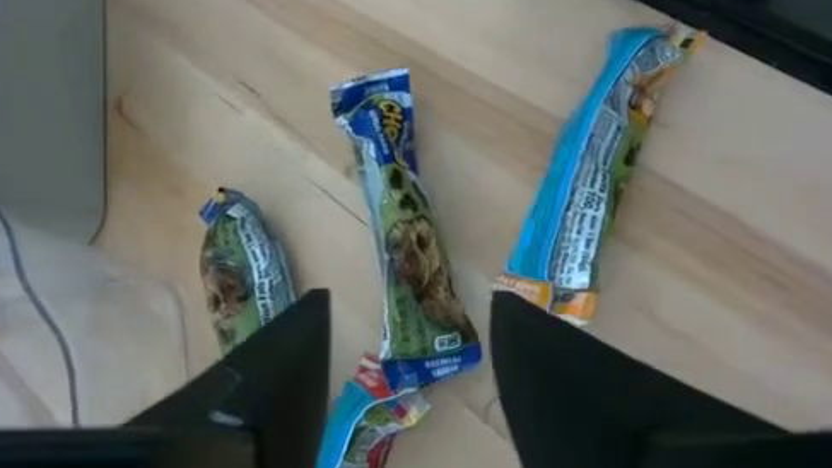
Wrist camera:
### With y measured downward from the top of the image, whose center has the lower y number, the greenish bar located at [238, 272] or the bright blue bar located at [591, 161]?
the bright blue bar

### If the greenish bar located at [238, 272] tows the bright blue bar located at [591, 161] behind it, which way is the pair heading in the image, right or left?
left

### To get the bright blue bar located at [591, 161] out of the picture by the longest sideways route, do I slide it left or right?
left

